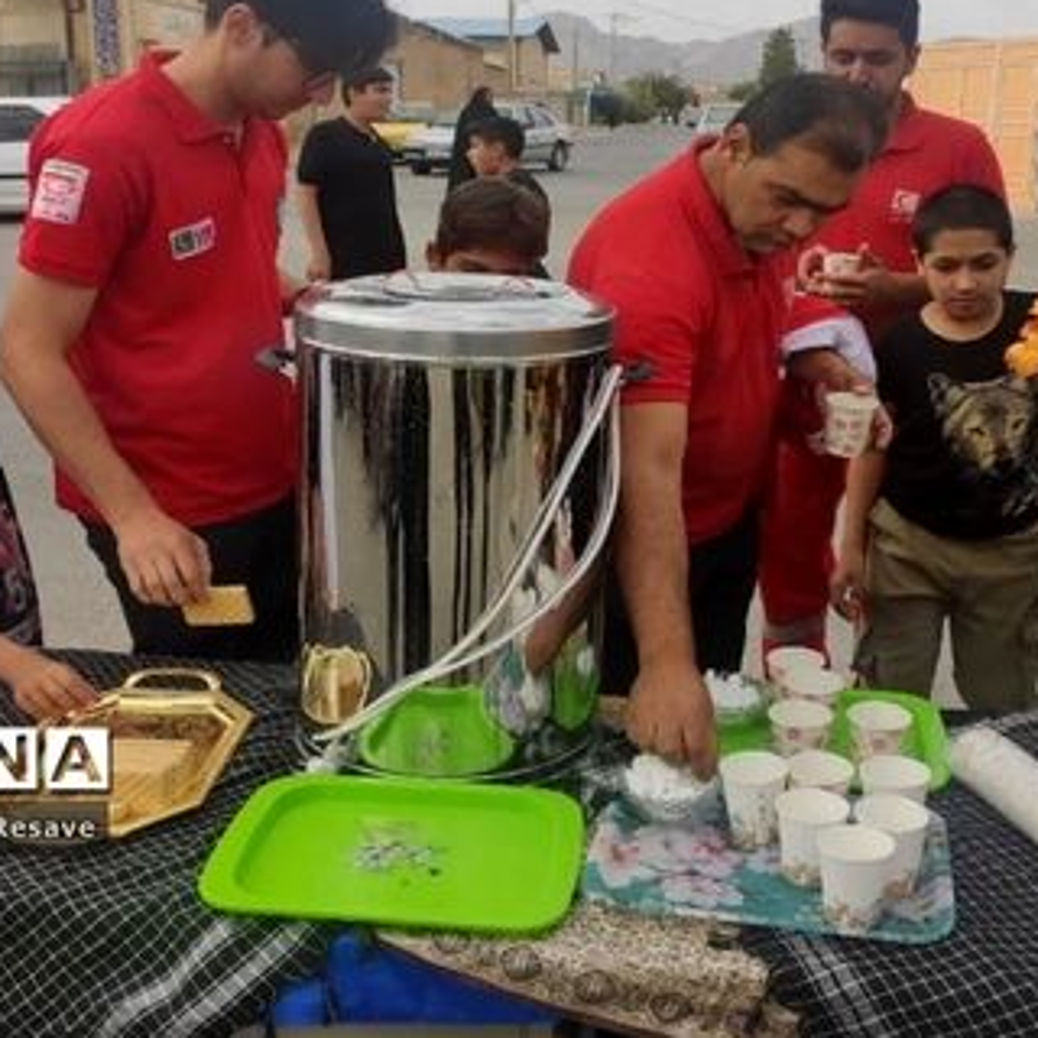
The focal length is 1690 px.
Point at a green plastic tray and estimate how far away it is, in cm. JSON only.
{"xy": [400, 854], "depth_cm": 161.4}
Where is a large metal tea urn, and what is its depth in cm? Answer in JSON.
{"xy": [455, 520], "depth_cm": 162.8}
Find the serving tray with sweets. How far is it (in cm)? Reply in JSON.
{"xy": [150, 747], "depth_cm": 178.8}
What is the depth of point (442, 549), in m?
1.635
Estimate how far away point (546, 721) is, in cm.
174.0
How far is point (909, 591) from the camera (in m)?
2.662
